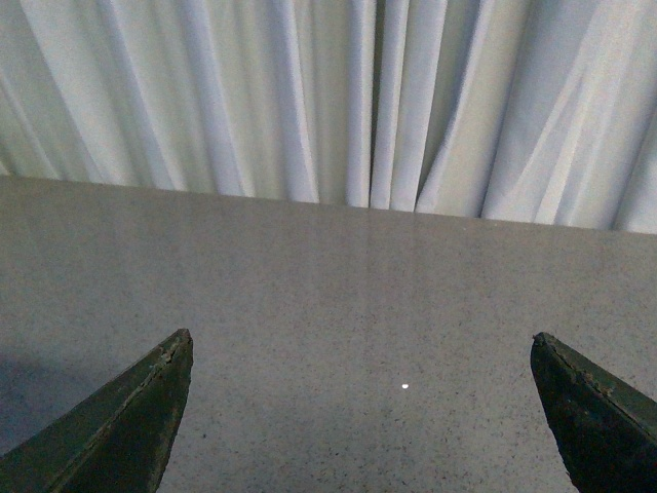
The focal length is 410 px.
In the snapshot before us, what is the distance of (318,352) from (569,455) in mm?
331

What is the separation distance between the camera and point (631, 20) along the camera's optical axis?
440 millimetres

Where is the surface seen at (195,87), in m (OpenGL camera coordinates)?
(-0.212, 0.261, -0.647)

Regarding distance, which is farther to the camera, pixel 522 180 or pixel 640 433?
pixel 522 180

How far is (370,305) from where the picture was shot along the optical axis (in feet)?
1.529

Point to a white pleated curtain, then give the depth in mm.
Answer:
[339,91], 604 mm

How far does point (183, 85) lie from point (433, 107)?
0.397 metres

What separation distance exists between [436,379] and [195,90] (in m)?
0.560

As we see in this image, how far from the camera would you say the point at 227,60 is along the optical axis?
60.9 cm

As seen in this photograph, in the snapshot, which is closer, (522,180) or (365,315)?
(365,315)

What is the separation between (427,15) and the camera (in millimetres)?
482

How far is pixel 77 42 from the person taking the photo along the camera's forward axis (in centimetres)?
66.5

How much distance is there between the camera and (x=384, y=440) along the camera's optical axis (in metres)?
0.323

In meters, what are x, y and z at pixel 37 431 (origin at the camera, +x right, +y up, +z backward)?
(-0.246, -0.152, -0.342)

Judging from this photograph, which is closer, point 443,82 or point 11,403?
point 11,403

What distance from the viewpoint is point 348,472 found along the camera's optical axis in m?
0.302

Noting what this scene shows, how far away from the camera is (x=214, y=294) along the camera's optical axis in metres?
0.491

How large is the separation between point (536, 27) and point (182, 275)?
525 millimetres
